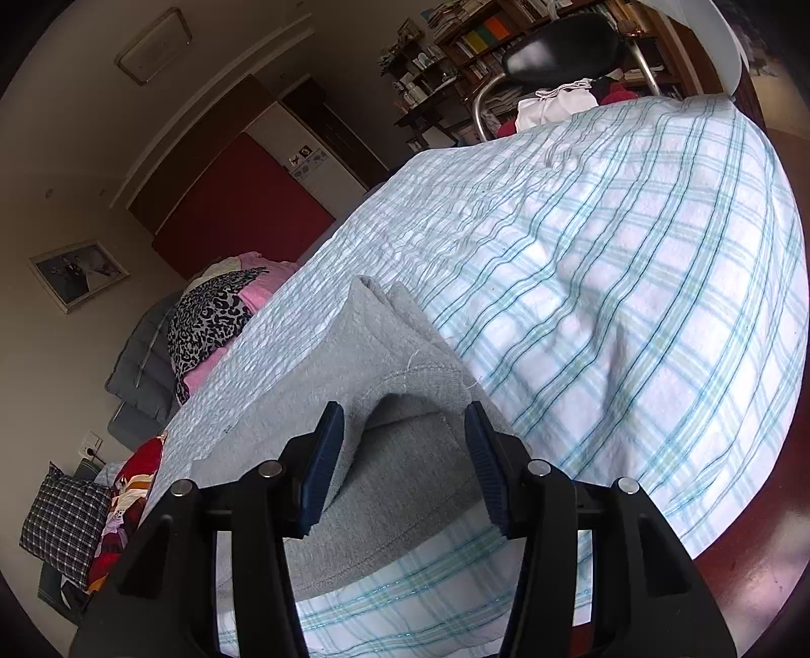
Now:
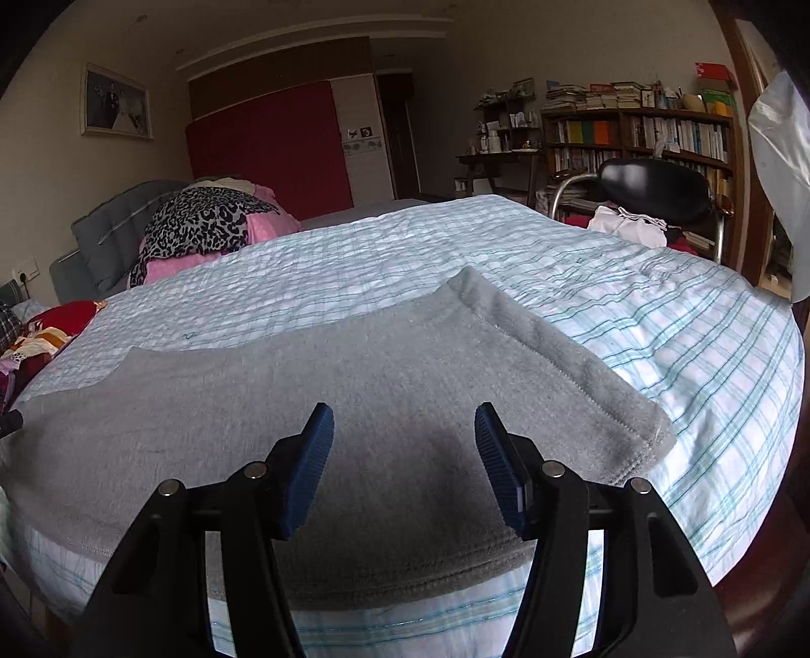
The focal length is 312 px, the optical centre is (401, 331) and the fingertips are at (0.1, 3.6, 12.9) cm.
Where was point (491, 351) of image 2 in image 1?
[364, 353]
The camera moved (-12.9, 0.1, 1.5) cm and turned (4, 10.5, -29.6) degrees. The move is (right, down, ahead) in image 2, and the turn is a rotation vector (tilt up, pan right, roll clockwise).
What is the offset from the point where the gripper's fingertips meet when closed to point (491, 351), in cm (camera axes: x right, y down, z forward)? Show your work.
Same point in image 1: (364, 353)
Lens distortion: small
With the camera's turn undone = (364, 353) rotated by (-4, -10.5, 29.6) degrees = (294, 338)
Disparity in x = 294 - 491 = -197 px
Pixels from centre = 294 - 401 = -107 px
Depth = (focal length * move right - pixels from centre * move ahead) / disparity = (312 * (-12.9) - (-107) * 1.5) / (-197) = (-4024.8 - (-160.5)) / (-197) = -3864.3 / (-197) = 19.6 cm
Right of the camera: about 5.9 cm
Down from the camera: about 1.3 cm
Offset = (right, down, depth) - fingertips = (5.9, 1.3, 19.6) - (0.1, 3.6, 12.9) = (5.8, -2.3, 6.7) cm
Is that point where the fingertips would close? no
